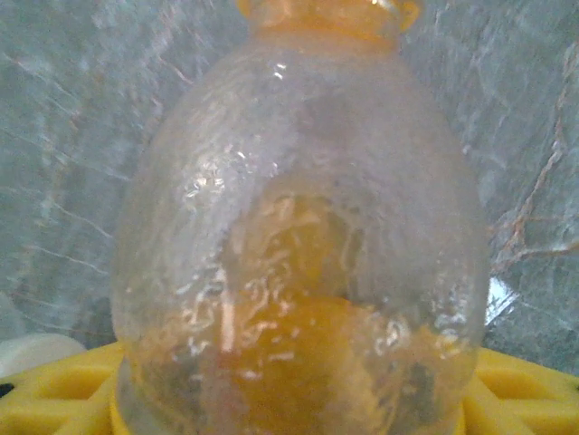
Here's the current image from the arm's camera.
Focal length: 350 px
### Who's farther from the camera here, pixel (x=26, y=169) or pixel (x=176, y=400)?
pixel (x=26, y=169)

### Tell me how far into the scene pixel (x=88, y=81) sits, measured from the camera. Report lengths in mm. A rough figure will do. Don't use digits.
one hundred twenty millimetres

### the camera and pixel (x=48, y=107) more than 66 millimetres apart?
yes

### Give the depth of pixel (x=112, y=79) relative to the camera. Report lengths in mm. A rough figure will do. Don't use digits.
one hundred nineteen millimetres

